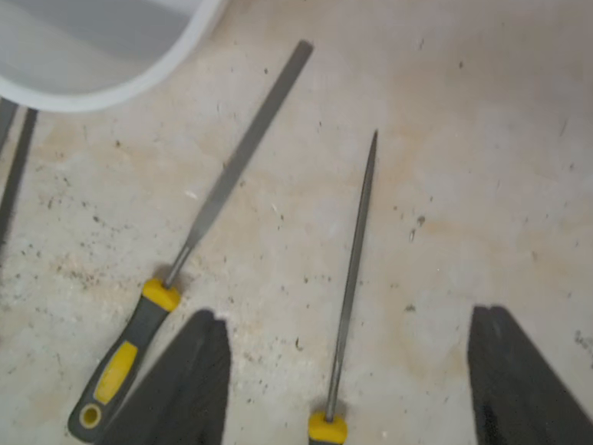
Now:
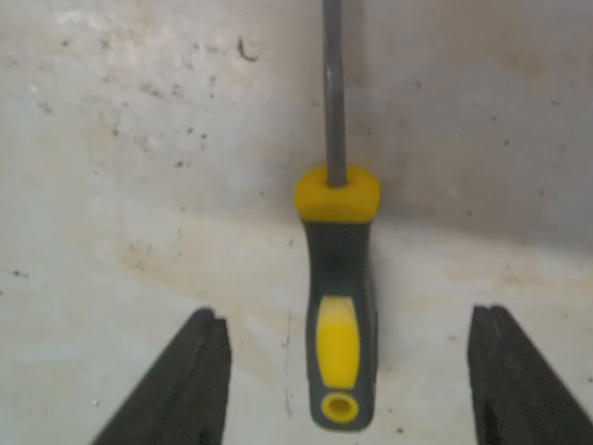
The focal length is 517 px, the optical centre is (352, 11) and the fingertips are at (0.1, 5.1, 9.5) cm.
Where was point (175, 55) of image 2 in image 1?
[266, 341]
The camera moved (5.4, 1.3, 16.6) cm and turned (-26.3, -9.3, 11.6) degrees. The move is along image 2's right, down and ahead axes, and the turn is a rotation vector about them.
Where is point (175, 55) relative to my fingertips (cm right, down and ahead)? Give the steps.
In image 1: (266, 341)
Lens distortion: small
Without the rotation = (266, 341) rotated by (26.3, 9.3, -11.6) degrees = (393, 68)
Shift in x = 393 - 175 = 218 px
Pixels from centre = 393 - 352 = 41 px
Depth = (focal length * move right - pixels from centre * move ahead) / shift = (517 * 5.4 - 41 * 16.6) / 218 = (2791.8 - 680.6) / 218 = 2111.2 / 218 = 9.7 cm
Right of the camera = (x - centre x) * depth / focal length = (175 - 352) * 9.7 / 517 = -3.3 cm
Down from the camera = (y - centre y) * depth / focal length = (55 - 11) * 9.7 / 517 = 0.8 cm
From the fingertips = (right, down, depth) - fingertips = (-3.3, 0.8, 9.7) - (0.1, 5.1, 9.5) = (-3.4, -4.3, 0.2) cm
Would the fingertips close on that exact spot? no
